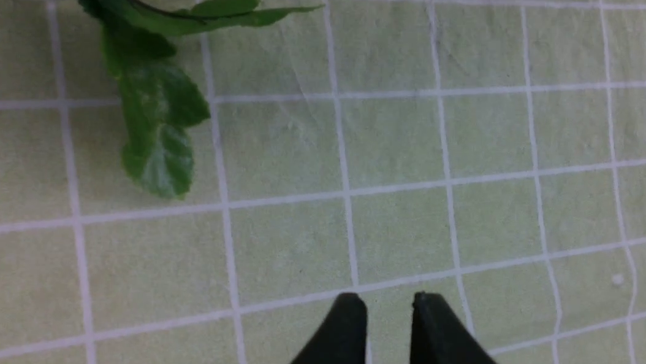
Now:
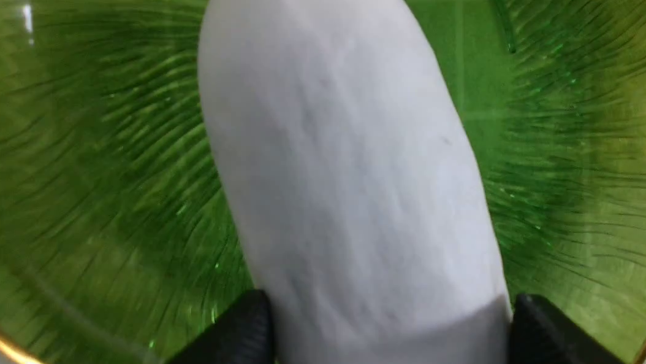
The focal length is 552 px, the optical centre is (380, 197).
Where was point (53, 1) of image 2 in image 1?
out of view
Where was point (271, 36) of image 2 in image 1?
out of view
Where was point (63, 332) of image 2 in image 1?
out of view
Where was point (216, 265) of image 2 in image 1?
out of view
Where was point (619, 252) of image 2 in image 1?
out of view
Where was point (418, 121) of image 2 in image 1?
out of view
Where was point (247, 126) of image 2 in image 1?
out of view
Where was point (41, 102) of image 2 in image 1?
out of view
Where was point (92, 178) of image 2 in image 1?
out of view
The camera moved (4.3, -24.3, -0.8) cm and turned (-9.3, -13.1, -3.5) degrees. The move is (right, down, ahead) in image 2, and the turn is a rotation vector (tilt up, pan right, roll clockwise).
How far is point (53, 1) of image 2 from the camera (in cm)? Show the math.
Same point in image 1: out of view, so can't triangulate
Depth: about 16.1 cm
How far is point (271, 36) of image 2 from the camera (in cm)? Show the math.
Same point in image 1: out of view, so can't triangulate
Depth: about 9.1 cm
